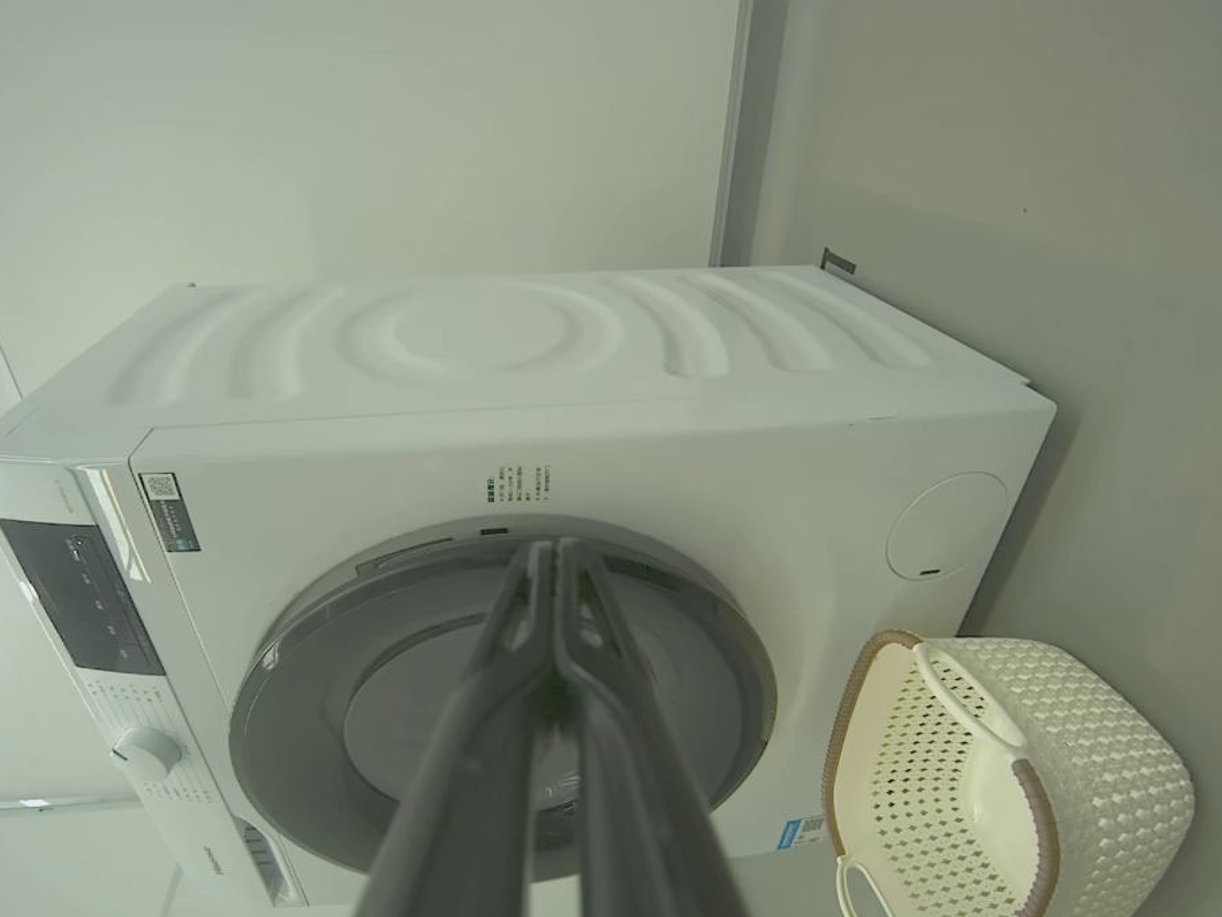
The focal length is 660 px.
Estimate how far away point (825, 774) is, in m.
0.650
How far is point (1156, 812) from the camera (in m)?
0.406
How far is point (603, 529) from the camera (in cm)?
47.5
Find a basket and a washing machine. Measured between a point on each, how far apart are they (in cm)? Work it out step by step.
Basket: pixel (979, 778), depth ≈ 62.6 cm
Washing machine: pixel (273, 480), depth ≈ 43.3 cm
Difference across the image ≈ 65.9 cm
Depth difference = 62.6 − 43.3 = 19.3 cm
Total distance = √(difference across the image² + depth difference²) = √(65.9² + 19.3²) = 68.7 cm
